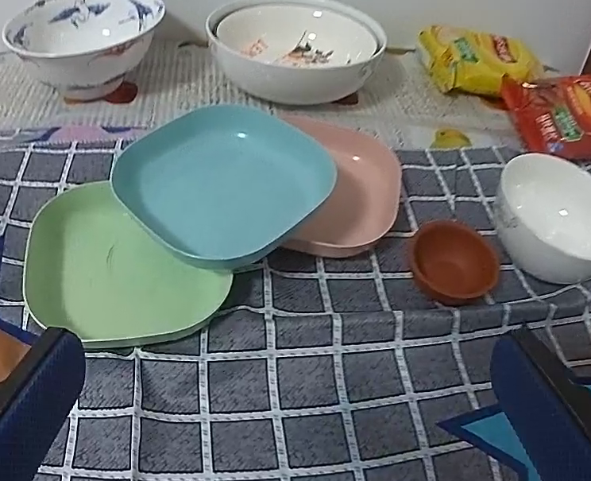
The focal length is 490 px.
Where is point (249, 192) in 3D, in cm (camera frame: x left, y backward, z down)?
(3.3, -35.6, -3.5)

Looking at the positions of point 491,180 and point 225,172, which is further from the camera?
point 491,180

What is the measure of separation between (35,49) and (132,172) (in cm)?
26.9

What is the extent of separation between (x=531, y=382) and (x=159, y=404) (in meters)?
0.238

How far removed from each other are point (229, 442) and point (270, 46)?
1.488ft

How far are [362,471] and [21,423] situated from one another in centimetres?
23.1

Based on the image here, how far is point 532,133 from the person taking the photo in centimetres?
46.5

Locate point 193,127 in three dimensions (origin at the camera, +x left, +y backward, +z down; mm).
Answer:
(82, -377, -89)

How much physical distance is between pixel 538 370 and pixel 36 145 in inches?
16.93

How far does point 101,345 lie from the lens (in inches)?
10.95

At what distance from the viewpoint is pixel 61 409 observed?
0.305 ft

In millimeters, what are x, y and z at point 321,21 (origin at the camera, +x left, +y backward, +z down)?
(-32, -555, -267)

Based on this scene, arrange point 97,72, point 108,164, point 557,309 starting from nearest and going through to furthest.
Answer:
point 557,309 → point 108,164 → point 97,72

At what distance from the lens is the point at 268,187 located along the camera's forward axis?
35.8 centimetres

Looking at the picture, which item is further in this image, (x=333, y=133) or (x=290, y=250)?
(x=333, y=133)

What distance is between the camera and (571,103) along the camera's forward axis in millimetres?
475

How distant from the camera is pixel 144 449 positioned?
10.05 inches

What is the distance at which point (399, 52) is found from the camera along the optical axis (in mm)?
619

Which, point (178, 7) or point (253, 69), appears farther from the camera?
point (178, 7)

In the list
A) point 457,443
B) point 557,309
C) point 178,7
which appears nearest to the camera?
point 457,443

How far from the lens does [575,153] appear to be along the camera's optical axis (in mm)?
461

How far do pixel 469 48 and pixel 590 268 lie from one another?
328 mm

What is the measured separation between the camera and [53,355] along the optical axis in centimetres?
9.2
